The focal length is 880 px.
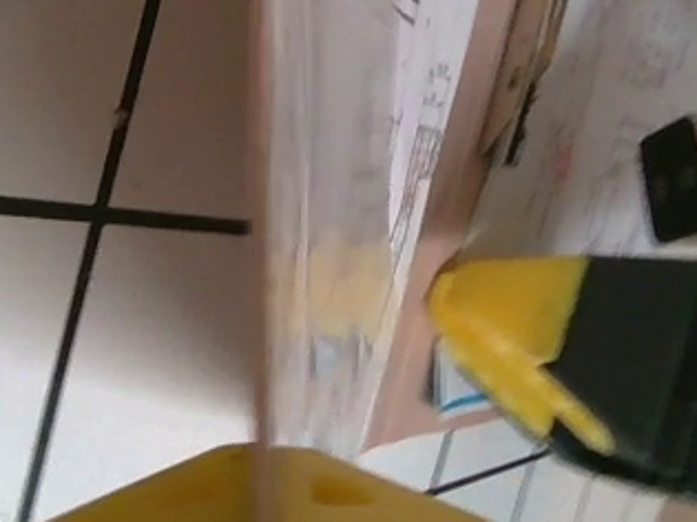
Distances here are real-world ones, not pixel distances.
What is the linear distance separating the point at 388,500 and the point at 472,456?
313 millimetres

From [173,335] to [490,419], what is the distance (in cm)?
20.6

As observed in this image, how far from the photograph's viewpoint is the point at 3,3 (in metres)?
0.147

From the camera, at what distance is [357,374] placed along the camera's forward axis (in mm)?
275

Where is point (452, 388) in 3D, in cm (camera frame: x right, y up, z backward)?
(3.8, -4.7, -34.0)

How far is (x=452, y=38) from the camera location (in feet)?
0.865

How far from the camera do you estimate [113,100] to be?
17.4 cm

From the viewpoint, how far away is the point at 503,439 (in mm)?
405

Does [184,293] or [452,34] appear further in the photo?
[452,34]

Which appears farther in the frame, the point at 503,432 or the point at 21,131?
the point at 503,432

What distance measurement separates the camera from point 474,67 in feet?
0.928

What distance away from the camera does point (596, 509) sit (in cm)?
55.9

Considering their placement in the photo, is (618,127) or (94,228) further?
(618,127)

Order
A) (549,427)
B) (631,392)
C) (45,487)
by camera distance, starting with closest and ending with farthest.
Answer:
(45,487), (631,392), (549,427)

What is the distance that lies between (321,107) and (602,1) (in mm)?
181

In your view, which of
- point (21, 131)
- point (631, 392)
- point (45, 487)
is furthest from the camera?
point (631, 392)

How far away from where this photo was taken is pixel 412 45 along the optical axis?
0.804ft

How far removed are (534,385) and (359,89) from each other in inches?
4.64

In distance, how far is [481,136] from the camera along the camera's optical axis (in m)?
0.300

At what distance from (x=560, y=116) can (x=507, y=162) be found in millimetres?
41

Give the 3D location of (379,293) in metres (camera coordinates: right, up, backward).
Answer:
(0.009, -0.009, -0.273)

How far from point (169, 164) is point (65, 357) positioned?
4.8cm

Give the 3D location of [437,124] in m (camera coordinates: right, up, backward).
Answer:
(0.027, 0.042, -0.271)
